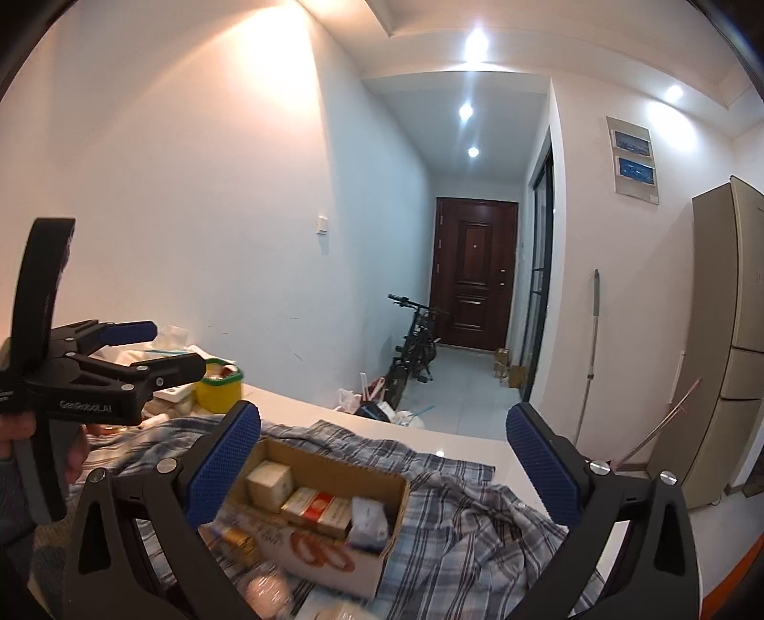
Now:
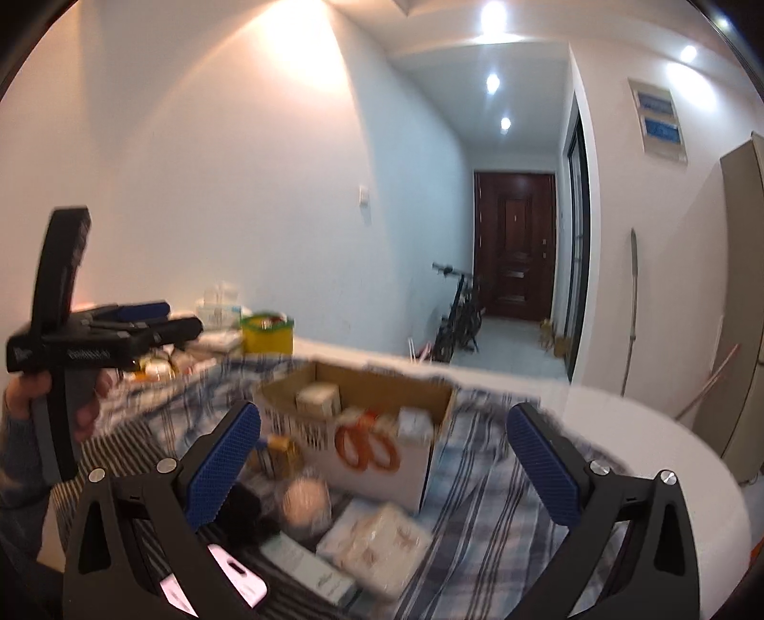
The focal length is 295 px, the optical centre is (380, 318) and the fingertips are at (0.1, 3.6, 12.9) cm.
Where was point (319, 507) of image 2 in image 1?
[280, 603]
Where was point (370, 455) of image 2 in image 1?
[325, 558]
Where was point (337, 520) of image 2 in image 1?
[299, 609]
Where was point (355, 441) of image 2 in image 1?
[310, 546]
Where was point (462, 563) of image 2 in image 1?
out of view
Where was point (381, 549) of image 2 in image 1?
out of view
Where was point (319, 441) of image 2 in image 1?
[274, 539]
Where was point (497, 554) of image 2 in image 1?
out of view
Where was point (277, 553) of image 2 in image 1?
out of view
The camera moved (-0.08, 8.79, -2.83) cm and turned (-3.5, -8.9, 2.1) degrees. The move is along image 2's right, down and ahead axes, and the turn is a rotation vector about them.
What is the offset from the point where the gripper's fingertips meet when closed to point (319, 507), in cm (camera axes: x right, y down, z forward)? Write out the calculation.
Match in image 1: (280, 603)
Lens distortion: too large to triangulate
Depth ~ 21.4 cm
Right of the camera ~ -5.3 cm
Down from the camera ~ 16.4 cm
From the fingertips = (right, down, depth) - fingertips = (-5.3, 16.4, 21.4) - (0.1, 3.6, 12.9) = (-5.4, 12.8, 8.5) cm
Would the fingertips close on that exact spot? no
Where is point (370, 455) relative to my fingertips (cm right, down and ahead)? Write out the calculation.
Match in image 1: (325, 558)
Lens distortion: too large to triangulate
Depth ~ 25.0 cm
Right of the camera ~ -0.9 cm
Down from the camera ~ 12.6 cm
From the fingertips = (right, down, depth) - fingertips = (-0.9, 12.6, 25.0) - (0.1, 3.6, 12.9) = (-1.0, 9.0, 12.1) cm
Would the fingertips close on that exact spot? no
